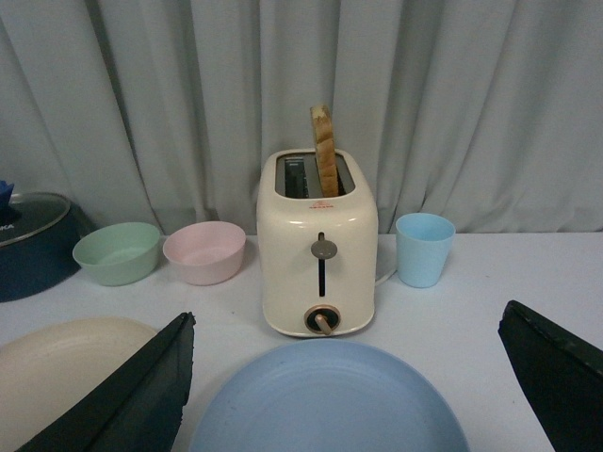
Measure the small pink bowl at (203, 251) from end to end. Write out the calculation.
Actual size ≈ 10.8 cm
Edge pixels: (164, 253), (243, 253)
Apparent size = 243 - 164 = 79 px
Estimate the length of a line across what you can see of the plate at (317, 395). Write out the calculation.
Actual size ≈ 19.8 cm
Edge pixels: (216, 395), (440, 395)
Apparent size = 440 - 216 = 224 px
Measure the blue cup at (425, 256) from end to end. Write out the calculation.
Actual size ≈ 9.9 cm
Edge pixels: (425, 213), (425, 287)
Apparent size = 287 - 213 = 74 px
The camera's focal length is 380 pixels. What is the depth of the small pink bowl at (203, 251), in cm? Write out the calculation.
Distance = focal length * actual size / apparent size = 380 * 10.8 / 79 = 51.9 cm
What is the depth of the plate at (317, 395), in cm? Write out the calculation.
Distance = focal length * actual size / apparent size = 380 * 19.8 / 224 = 33.6 cm
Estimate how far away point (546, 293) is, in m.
0.484
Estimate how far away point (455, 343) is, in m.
0.414
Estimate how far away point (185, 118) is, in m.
0.483
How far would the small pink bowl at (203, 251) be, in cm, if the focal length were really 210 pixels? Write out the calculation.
Distance = focal length * actual size / apparent size = 210 * 10.8 / 79 = 28.7 cm
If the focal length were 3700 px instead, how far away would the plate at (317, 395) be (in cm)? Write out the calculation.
Distance = focal length * actual size / apparent size = 3700 * 19.8 / 224 = 327.1 cm
